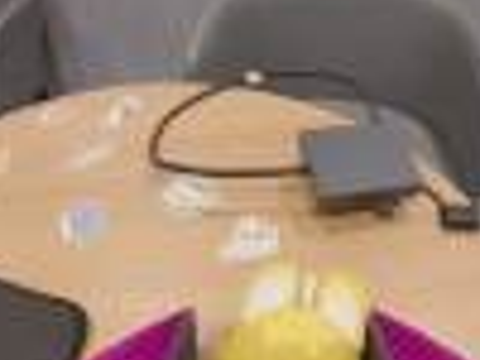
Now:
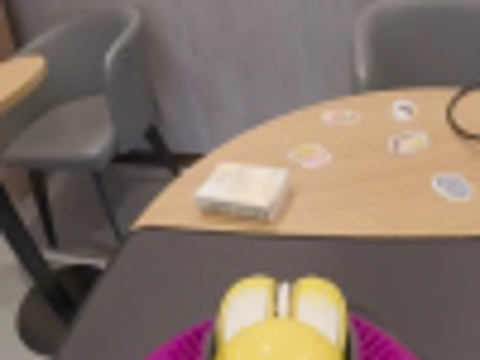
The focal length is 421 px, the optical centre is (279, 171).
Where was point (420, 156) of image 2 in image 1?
[83, 175]
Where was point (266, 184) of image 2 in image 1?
out of view
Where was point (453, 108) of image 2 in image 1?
[179, 112]
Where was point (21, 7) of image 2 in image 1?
out of view
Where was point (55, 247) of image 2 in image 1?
out of view
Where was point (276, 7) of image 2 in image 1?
out of view
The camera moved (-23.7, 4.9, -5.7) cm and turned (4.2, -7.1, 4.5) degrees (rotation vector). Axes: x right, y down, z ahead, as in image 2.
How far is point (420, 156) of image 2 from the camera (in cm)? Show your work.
Same point in image 1: (83, 175)
Lens distortion: too large to triangulate
Estimated depth ≈ 36.6 cm
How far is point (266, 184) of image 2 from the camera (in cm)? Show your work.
Same point in image 1: out of view, so can't triangulate
Estimated depth ≈ 32.9 cm
